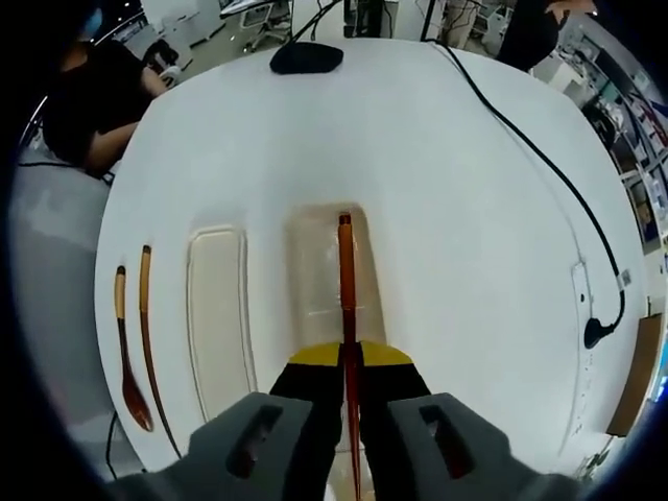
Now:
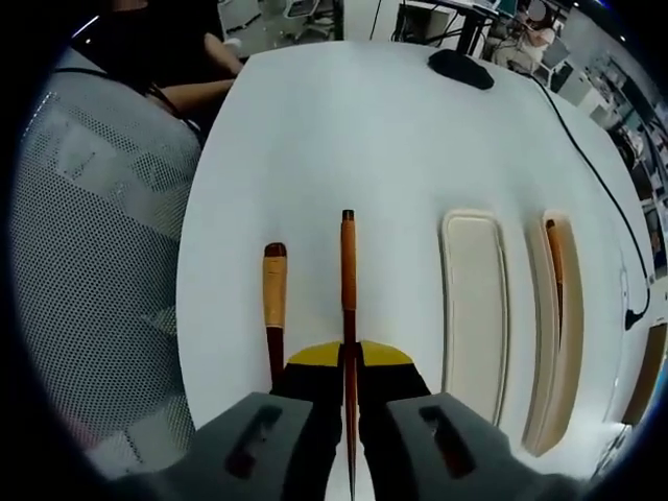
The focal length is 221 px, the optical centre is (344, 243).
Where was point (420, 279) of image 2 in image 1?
[173, 290]
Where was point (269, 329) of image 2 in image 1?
[118, 319]
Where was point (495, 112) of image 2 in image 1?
[326, 93]
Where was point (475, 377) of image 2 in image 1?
[221, 387]
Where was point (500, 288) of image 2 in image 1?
[238, 305]
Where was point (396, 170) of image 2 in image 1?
[178, 201]
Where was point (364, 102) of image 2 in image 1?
[186, 138]
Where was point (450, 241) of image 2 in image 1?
[195, 258]
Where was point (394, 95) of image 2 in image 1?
[211, 121]
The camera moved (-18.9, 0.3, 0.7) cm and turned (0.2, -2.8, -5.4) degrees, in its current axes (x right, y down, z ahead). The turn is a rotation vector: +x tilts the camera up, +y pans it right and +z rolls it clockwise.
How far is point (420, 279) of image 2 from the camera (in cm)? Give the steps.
Same point in image 1: (173, 290)
Lens distortion: too large to triangulate
Depth by eye ≈ 14.0 cm
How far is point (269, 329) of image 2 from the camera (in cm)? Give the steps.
Same point in image 1: (118, 319)
Lens distortion: too large to triangulate
Depth by eye ≈ 12.8 cm
